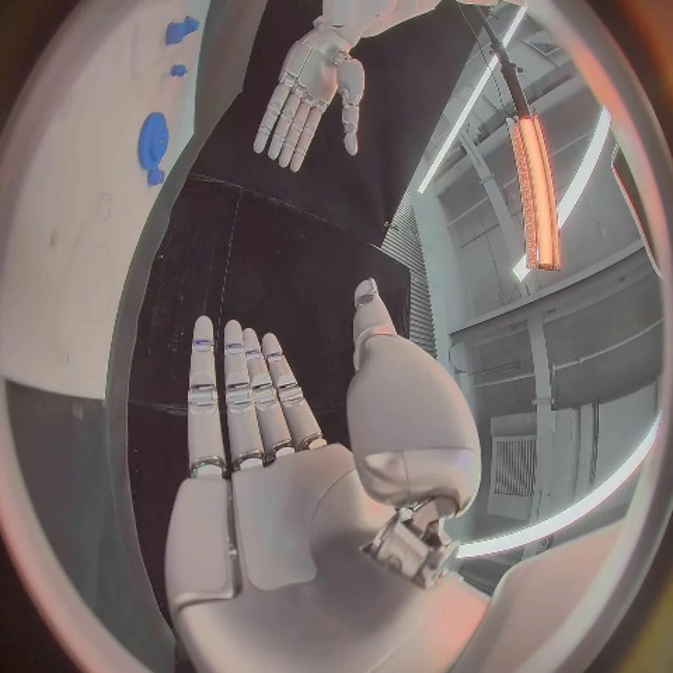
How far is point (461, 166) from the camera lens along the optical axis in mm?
1838

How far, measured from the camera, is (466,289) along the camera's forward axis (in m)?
2.132

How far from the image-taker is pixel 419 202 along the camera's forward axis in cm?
191.5

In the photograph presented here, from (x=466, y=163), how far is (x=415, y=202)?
3.558ft

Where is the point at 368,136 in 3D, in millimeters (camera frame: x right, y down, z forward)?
(193, -802, 742)

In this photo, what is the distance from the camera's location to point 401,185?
3.382 feet

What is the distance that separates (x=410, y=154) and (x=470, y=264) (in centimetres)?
188.8

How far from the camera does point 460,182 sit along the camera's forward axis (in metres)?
1.979

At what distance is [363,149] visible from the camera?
80.4cm

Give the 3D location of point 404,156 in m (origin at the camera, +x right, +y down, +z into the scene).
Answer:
(0.429, -0.825, 0.851)

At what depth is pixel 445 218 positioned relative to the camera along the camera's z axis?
2291 mm

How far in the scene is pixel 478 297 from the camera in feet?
6.424

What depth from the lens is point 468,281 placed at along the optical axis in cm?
209.5

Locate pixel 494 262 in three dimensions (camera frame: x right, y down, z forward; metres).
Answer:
(1.998, -0.707, 1.717)

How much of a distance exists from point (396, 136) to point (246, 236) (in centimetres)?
86.9

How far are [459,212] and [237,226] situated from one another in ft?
9.346
